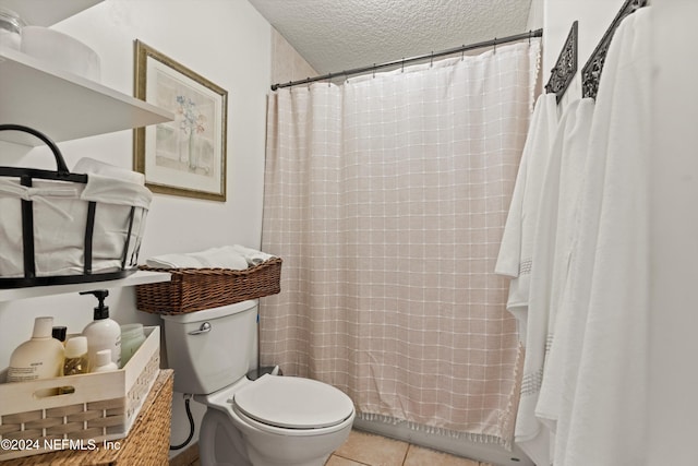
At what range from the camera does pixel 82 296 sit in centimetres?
112

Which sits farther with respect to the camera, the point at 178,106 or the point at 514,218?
the point at 178,106

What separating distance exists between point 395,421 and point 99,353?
1.48 m

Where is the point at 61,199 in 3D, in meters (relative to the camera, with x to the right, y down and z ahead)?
(-0.51, -0.06, 0.60)

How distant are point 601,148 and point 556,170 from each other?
1.19 ft

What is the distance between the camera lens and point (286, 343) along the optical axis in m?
1.93

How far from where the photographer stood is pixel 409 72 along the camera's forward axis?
175 centimetres

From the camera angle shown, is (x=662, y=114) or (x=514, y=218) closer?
(x=662, y=114)

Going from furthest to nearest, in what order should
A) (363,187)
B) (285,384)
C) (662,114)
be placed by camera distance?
(363,187)
(285,384)
(662,114)

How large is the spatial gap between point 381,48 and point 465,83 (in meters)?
0.83

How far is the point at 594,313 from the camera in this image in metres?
0.45

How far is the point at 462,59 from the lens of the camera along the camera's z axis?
5.36ft

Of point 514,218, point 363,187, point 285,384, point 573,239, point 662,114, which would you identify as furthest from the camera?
point 363,187

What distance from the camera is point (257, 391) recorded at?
1.38 meters

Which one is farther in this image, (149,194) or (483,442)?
(483,442)

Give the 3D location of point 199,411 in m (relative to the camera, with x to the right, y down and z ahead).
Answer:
(-0.71, 0.84, 1.59)

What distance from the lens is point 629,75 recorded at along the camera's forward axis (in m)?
0.45

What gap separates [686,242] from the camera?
1.27ft

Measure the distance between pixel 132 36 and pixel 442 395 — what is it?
203 centimetres

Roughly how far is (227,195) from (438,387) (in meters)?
1.44

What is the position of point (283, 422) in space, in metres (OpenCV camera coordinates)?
(-0.22, 0.64, 1.15)

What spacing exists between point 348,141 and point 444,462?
1.69 m

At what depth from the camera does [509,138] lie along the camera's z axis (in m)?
1.54
